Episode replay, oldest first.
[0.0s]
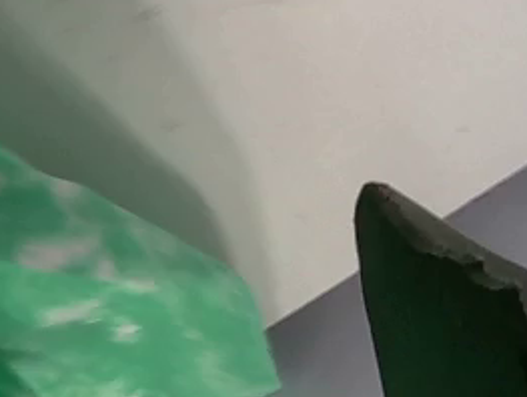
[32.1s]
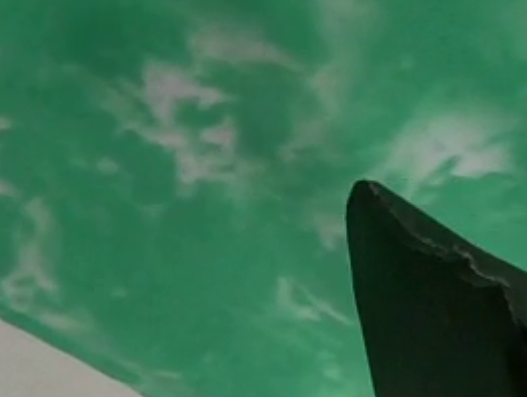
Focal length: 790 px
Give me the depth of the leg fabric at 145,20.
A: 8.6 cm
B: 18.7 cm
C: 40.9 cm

B

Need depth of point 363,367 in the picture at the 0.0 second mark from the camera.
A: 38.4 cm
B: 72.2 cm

A

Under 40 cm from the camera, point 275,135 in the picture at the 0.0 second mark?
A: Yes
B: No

A

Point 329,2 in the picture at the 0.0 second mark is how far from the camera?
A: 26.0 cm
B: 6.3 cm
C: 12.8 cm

A

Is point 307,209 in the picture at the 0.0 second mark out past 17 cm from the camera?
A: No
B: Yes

B

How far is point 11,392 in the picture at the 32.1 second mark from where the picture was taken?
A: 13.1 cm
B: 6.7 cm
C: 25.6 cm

C

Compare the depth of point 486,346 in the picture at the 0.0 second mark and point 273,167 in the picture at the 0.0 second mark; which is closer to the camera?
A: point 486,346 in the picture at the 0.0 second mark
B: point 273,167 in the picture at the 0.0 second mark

A

